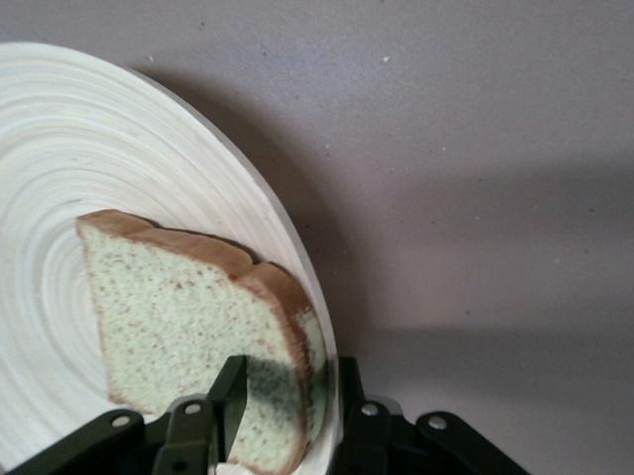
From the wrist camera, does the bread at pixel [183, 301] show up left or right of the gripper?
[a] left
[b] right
a
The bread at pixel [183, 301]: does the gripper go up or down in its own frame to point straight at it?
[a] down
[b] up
b
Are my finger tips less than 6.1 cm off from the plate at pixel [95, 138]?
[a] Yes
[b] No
b
